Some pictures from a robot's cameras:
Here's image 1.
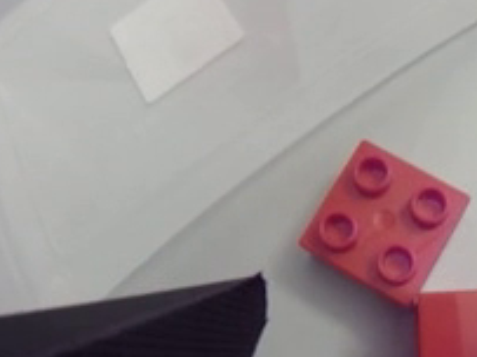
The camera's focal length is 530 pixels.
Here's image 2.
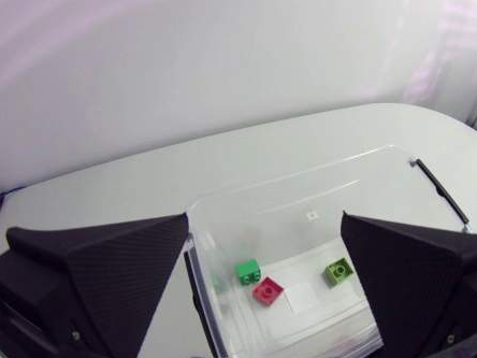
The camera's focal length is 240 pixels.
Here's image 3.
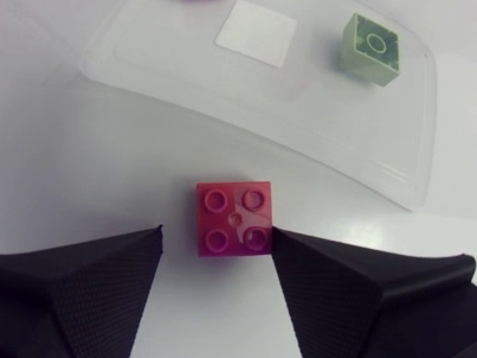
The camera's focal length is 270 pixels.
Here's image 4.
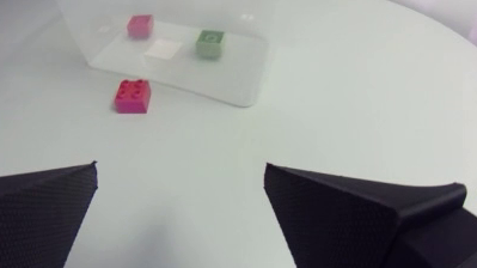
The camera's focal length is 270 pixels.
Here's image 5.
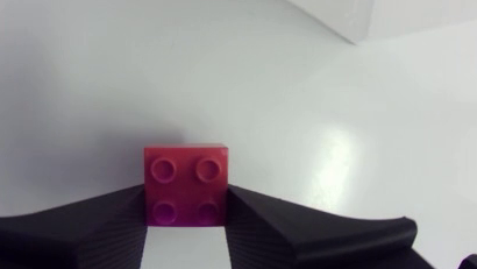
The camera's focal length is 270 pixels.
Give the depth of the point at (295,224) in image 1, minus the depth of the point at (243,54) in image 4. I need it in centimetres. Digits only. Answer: -8.6
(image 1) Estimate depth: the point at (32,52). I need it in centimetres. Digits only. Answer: 20.5
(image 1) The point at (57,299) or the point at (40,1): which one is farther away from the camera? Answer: point at (40,1)
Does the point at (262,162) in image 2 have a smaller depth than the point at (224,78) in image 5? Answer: no
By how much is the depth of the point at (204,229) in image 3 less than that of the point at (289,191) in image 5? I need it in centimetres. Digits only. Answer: 3.9
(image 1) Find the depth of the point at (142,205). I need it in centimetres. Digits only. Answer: 16.8
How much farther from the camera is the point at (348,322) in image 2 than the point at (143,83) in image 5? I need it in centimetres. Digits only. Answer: 15.5
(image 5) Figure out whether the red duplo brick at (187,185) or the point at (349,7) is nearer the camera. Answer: red duplo brick at (187,185)
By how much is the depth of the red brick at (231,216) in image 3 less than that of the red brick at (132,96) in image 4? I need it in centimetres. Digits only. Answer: 15.0
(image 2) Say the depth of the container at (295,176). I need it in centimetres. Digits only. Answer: 24.4
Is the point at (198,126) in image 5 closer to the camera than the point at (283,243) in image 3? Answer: no
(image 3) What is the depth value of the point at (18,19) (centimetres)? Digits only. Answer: 12.8
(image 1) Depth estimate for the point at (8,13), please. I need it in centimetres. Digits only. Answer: 21.9
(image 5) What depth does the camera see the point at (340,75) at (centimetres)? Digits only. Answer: 15.4
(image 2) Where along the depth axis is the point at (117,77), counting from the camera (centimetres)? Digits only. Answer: 40.1
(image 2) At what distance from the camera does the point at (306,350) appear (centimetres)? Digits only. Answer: 27.1
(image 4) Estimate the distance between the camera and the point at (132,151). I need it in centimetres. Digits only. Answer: 24.3
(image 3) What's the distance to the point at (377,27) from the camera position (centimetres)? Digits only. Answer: 12.7
